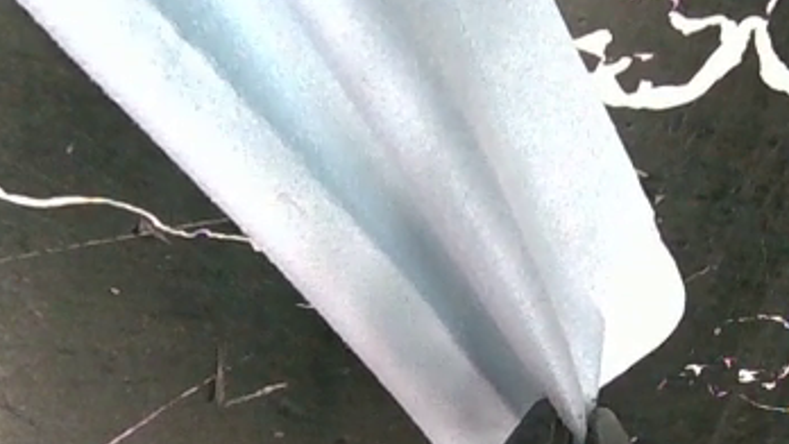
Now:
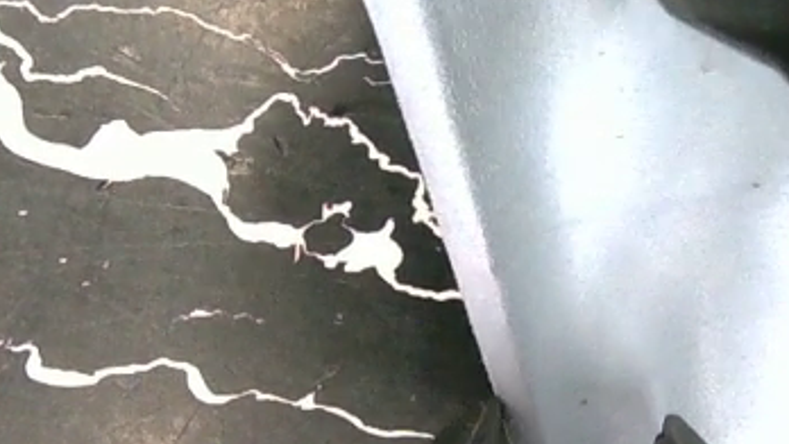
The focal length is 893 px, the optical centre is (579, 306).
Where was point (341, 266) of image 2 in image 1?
out of view
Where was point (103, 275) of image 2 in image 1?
out of view
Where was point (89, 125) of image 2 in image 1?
out of view
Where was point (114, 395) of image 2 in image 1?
out of view
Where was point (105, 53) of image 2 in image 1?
out of view
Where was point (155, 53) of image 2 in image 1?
out of view
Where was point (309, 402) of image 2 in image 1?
out of view
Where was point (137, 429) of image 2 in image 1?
out of view
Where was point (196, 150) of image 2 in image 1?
out of view
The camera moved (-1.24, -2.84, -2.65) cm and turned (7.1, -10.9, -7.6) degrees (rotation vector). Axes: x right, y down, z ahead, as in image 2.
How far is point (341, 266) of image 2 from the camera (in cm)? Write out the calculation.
Match in image 1: out of view, so can't triangulate
Depth by eye ≈ 14.2 cm
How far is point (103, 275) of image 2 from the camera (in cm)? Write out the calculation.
Match in image 1: out of view, so can't triangulate
Depth by eye ≈ 13.6 cm
